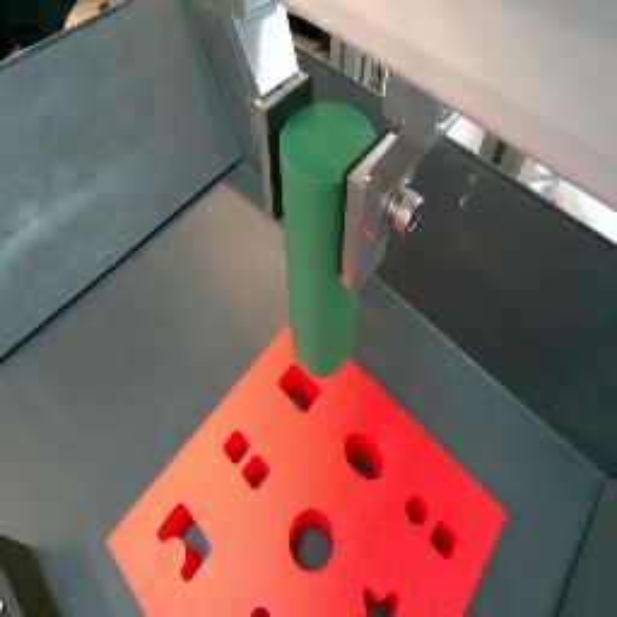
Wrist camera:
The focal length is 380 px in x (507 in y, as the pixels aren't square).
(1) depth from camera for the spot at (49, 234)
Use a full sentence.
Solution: In this image, the depth of the spot at (49, 234) is roughly 455 mm.
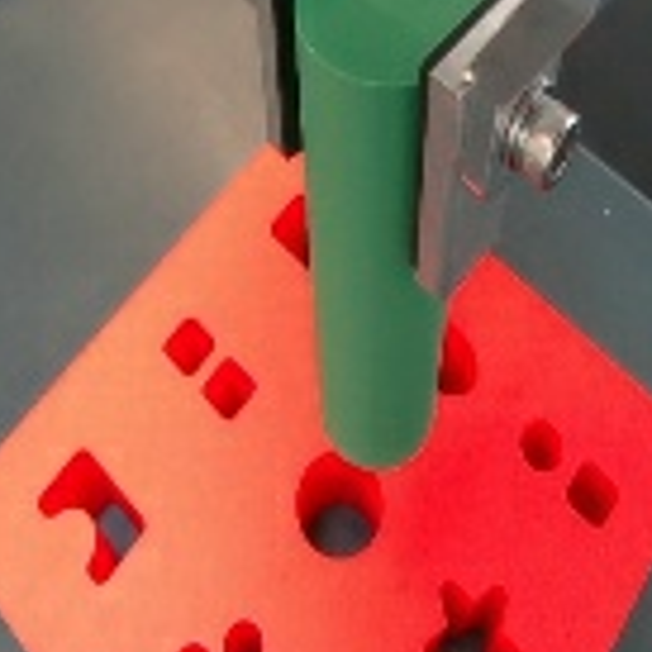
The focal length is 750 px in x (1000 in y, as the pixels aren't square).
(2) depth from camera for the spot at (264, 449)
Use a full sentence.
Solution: In this image, the depth of the spot at (264, 449) is roughly 313 mm.
